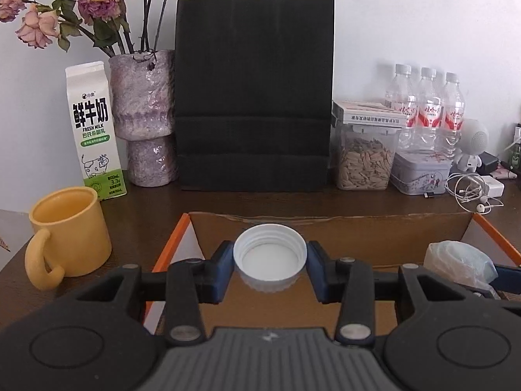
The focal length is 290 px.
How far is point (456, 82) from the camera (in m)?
0.497
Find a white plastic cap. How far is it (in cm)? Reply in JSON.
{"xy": [269, 255], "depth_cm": 13.9}
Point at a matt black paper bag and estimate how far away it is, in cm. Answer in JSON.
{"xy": [253, 92], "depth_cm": 44.0}
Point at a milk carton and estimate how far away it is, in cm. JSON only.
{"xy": [95, 129], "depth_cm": 40.1}
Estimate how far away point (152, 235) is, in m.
0.362
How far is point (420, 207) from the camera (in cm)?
43.4
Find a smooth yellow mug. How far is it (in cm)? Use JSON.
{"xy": [69, 232], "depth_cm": 25.0}
